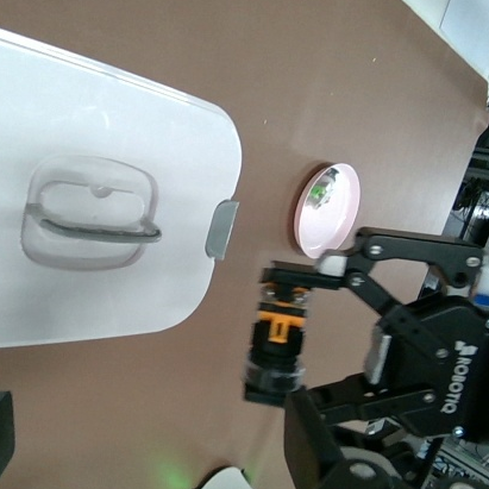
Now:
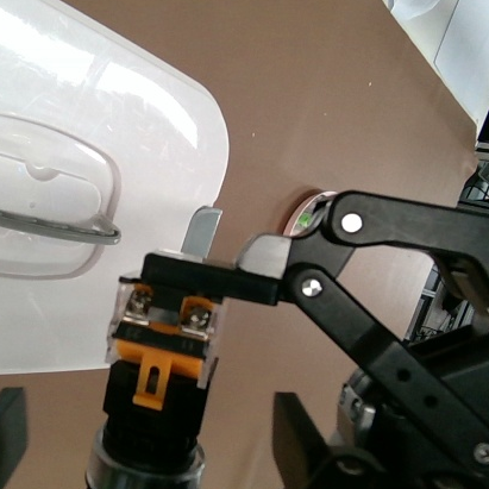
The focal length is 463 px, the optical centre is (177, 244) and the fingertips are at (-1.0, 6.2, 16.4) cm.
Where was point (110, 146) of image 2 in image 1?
[148, 166]
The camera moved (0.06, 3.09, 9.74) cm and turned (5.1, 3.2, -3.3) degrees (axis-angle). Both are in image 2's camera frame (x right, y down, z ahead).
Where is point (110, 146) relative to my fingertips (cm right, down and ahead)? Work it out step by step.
In image 1: (148, 166)
Lens distortion: small
With the camera's turn undone = (148, 166) rotated by (-5.1, -3.2, 3.3) degrees = (126, 205)
Disparity in y = 205 - 146 = 59 px
Pixels from centre = 205 - 244 = -39 px
Depth = (focal length * move down - pixels from centre * move ahead) / disparity = (463 * 3.09 - (-39) * 9.74) / 59 = (1430.67 - (-379.86)) / 59 = 1810.53 / 59 = 30.7 cm
Right of the camera = (x - centre x) * depth / focal length = (110 - 177) * 30.7 / 463 = -4.4 cm
Down from the camera = (y - centre y) * depth / focal length = (146 - 244) * 30.7 / 463 = -6.5 cm
Offset = (right, down, depth) - fingertips = (-4.4, -6.5, 30.7) - (-1.0, 6.2, 16.4) = (-3.4, -12.7, 14.3) cm
Between the fingers? no
